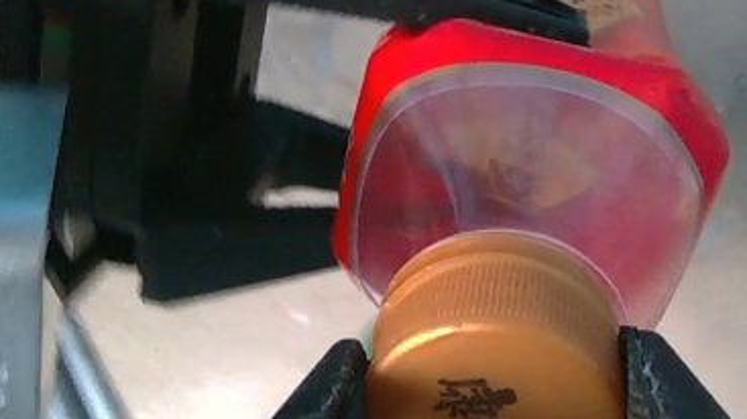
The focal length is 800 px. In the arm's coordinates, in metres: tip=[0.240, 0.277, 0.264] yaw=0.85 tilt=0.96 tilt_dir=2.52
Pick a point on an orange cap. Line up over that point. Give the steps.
Orange cap: pixel (491, 385)
Where the gripper would land: (499, 376)
Offset right in the image ≈ 0.002 m
Offset up in the image ≈ -0.004 m
Image right, in the arm's axes = (cos(yaw), sin(yaw)) = (cos(0.85), sin(0.85)) = (0.660, 0.751)
Image up, in the arm's axes = (-sin(yaw), cos(yaw)) = (-0.751, 0.660)
Move = offset right × image right + offset up × image up = 0.002 × (0.660, 0.751) + (-0.004) × (-0.751, 0.660) = (0.004, -0.001) m
Goal = tip + move = (0.240, 0.277) + (0.004, -0.001) = (0.244, 0.276) m
Distance to move = √(0.004² + (-0.001)²) = 0.004 m
Lined up to begin with (within 0.02 m)? 0.004 < 0.02, so yes
